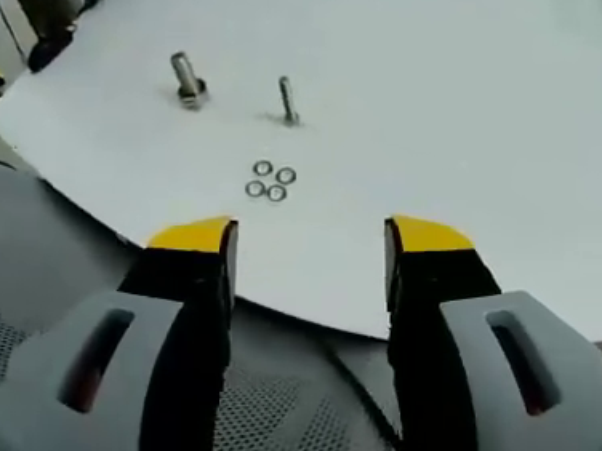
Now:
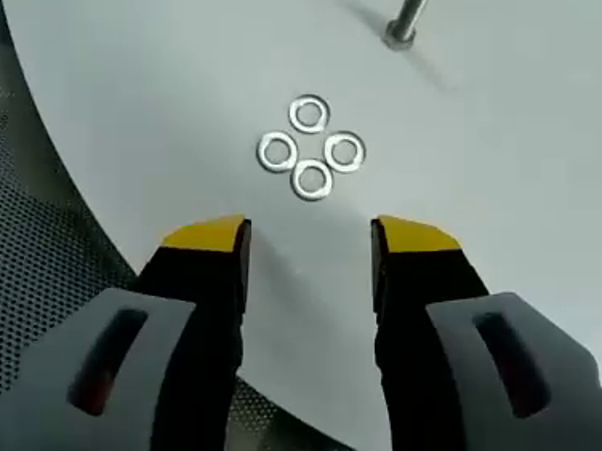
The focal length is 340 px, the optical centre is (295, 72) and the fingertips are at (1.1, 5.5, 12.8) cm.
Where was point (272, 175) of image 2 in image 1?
[256, 197]
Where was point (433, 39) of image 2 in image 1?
[309, 114]
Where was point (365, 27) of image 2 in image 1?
[273, 123]
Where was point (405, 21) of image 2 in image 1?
[290, 112]
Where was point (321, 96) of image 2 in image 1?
[266, 159]
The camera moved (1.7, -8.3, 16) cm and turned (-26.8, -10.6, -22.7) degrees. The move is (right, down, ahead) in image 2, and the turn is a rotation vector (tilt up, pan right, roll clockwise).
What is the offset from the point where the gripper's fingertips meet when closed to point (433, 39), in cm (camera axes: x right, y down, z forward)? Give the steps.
In image 1: (309, 114)
Lens distortion: small
Corrected for the turn = (309, 114) rotated by (26.8, 10.6, 22.7) degrees = (389, -31)
Parallax in y = -31 - 39 = -70 px
Pixels from centre = -31 - 72 = -103 px
Depth = (focal length * move down - pixels from centre * move ahead) / parallax = (340 * (-8.3) - (-103) * 16) / (-70) = (-2822 - (-1648)) / (-70) = -1174 / (-70) = 16.8 cm
Right of the camera ~ 7.2 cm
Down from the camera ~ -1.7 cm
From the fingertips = (right, down, depth) - fingertips = (7.2, -1.7, 16.8) - (1.1, 5.5, 12.8) = (6.1, -7.2, 4.0) cm
Would closing now pinch that exact spot? no
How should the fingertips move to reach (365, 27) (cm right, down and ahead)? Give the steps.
In image 1: (273, 123)
Lens distortion: small
Corrected for the turn = (273, 123) rotated by (26.8, 10.6, 22.7) degrees = (350, -37)
Parallax in y = -37 - 27 = -64 px
Pixels from centre = -37 - 72 = -109 px
Depth = (focal length * move down - pixels from centre * move ahead) / parallax = (340 * (-8.3) - (-109) * 16) / (-64) = (-2822 - (-1744)) / (-64) = -1078 / (-64) = 16.8 cm
Right of the camera = (x - centre x) * depth / focal length = (365 - 295) * 16.8 / 340 = 3.5 cm
Down from the camera = (y - centre y) * depth / focal length = (27 - 72) * 16.8 / 340 = -2.2 cm
From the fingertips = (right, down, depth) - fingertips = (3.5, -2.2, 16.8) - (1.1, 5.5, 12.8) = (2.4, -7.7, 4.0) cm
Would closing now pinch that exact spot? no
